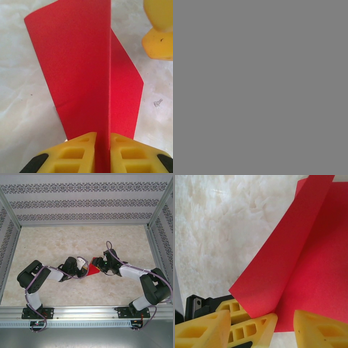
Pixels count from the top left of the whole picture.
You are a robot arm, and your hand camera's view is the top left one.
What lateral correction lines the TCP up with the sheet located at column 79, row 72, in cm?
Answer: Left 2.2 cm.
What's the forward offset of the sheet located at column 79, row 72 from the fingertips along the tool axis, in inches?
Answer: About 2.1 in.
